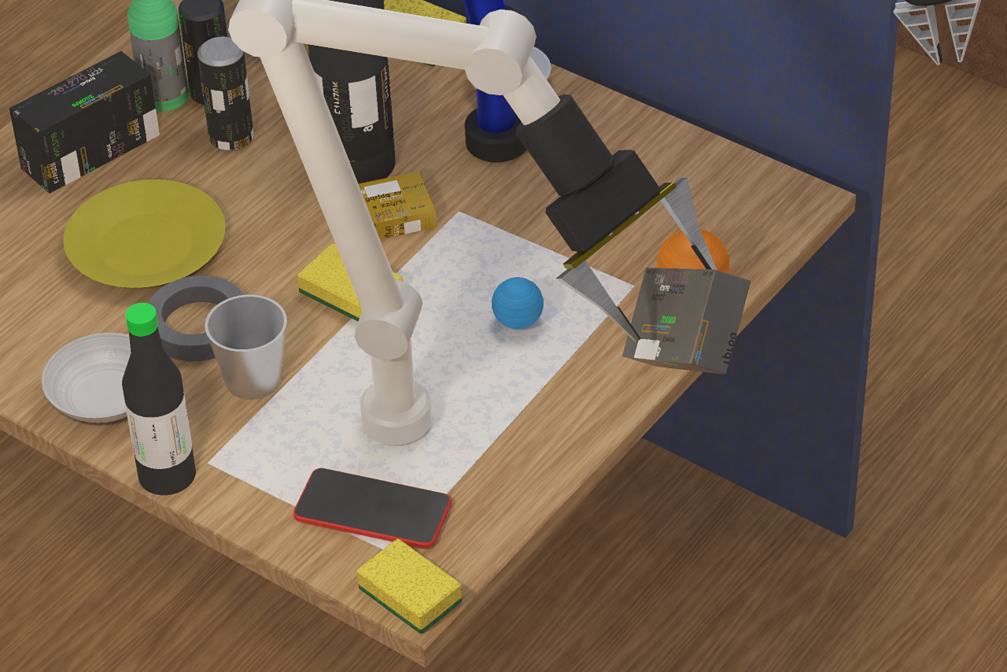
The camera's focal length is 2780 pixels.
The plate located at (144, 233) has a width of 0.18 m.
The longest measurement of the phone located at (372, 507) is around 0.15 m.
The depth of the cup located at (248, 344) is 2.99 m.
